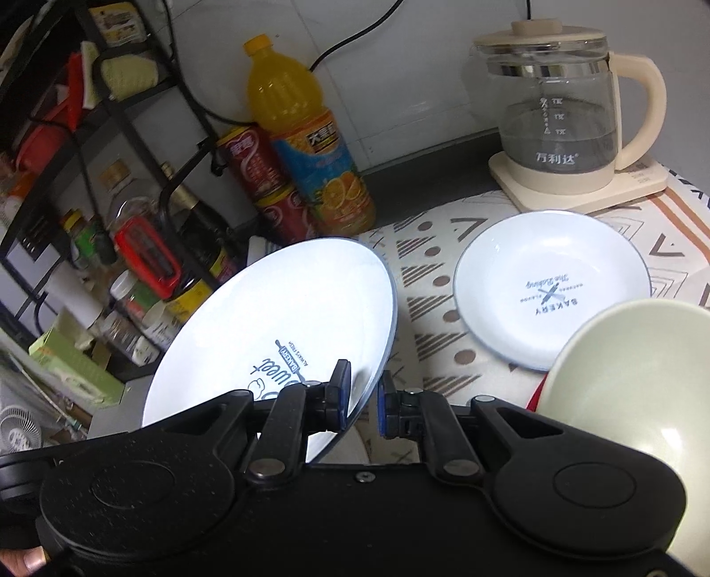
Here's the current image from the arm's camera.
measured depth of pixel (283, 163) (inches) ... 14.7
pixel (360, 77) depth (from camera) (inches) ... 14.6
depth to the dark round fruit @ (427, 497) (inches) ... not in this picture
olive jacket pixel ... no olive jacket visible
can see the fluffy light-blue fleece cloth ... no
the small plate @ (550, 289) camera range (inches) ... 10.5
